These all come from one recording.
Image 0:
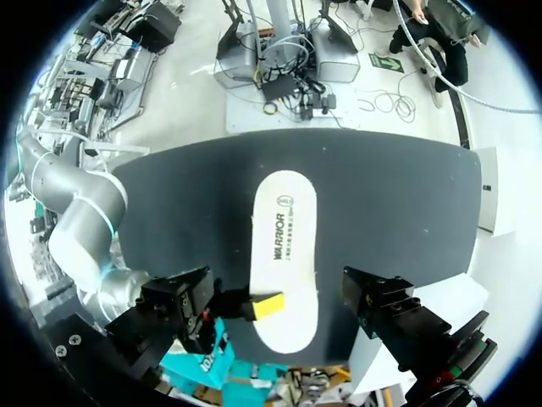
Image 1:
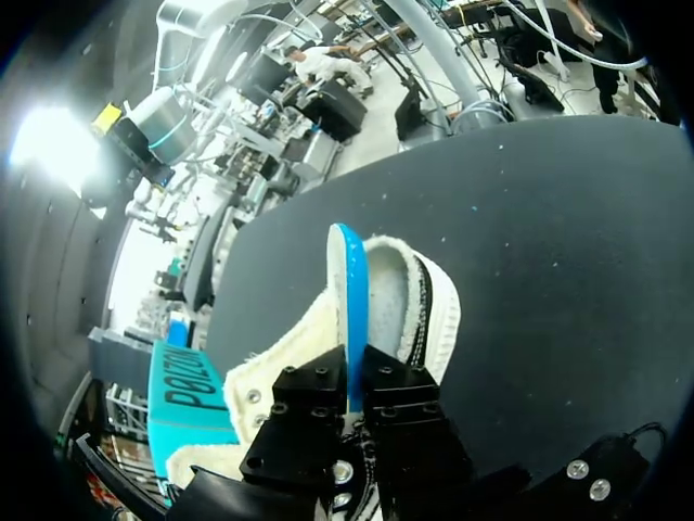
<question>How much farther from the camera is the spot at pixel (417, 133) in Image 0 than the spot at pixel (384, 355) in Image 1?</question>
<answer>76 centimetres</answer>
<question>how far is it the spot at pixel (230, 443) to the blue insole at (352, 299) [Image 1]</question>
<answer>around 30 centimetres</answer>
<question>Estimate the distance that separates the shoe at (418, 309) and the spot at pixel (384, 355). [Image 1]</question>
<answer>around 3 centimetres</answer>
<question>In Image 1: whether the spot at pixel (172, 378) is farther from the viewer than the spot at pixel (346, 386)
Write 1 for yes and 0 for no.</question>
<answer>1</answer>
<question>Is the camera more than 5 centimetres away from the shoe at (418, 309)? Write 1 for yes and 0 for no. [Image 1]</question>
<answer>1</answer>
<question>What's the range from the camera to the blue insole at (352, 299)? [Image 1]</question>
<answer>around 11 centimetres</answer>
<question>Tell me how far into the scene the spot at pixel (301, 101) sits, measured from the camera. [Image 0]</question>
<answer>around 88 centimetres</answer>
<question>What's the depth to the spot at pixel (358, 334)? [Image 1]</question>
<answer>around 11 centimetres</answer>
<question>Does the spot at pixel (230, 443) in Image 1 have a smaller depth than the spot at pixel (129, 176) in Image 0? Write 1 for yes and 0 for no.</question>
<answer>1</answer>
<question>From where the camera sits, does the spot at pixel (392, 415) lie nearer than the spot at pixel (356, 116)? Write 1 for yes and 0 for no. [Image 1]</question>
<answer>1</answer>
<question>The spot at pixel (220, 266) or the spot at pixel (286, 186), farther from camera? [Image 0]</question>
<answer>the spot at pixel (220, 266)</answer>
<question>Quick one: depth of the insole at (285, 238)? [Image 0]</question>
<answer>around 19 centimetres</answer>
